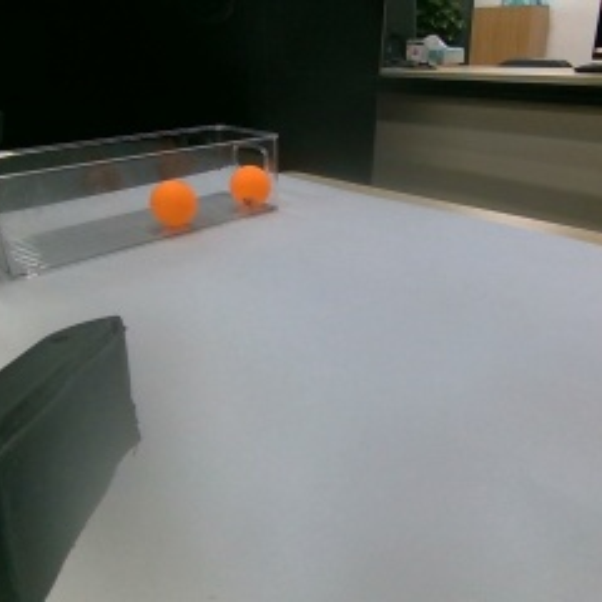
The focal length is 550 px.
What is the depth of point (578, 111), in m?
1.425
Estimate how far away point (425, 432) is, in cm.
22.8
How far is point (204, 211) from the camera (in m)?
0.476
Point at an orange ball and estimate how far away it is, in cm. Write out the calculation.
Pixel: (174, 204)
Edge pixels: (174, 181), (174, 227)
Size in the image = 227 - 181 = 46 px
Actual size: about 3.7 cm
Depth = focal length * actual size / size in the image = 550 * 3.7 / 46 = 44.2 cm
